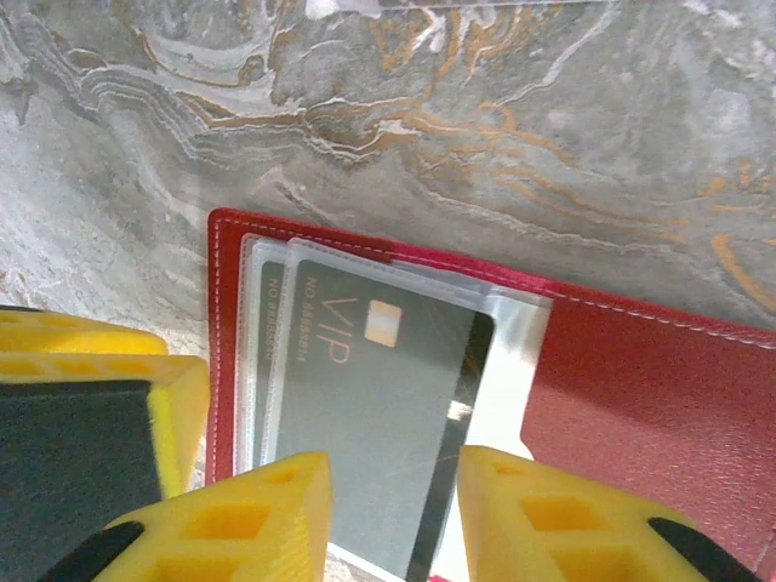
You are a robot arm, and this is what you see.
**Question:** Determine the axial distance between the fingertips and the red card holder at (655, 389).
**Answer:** 1.7 centimetres

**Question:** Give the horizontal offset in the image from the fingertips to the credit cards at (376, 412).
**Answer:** left 0.5 centimetres

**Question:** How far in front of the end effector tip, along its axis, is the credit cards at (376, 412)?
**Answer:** 3.8 centimetres

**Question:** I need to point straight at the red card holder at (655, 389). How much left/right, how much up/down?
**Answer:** right 5.9 centimetres / up 0.6 centimetres

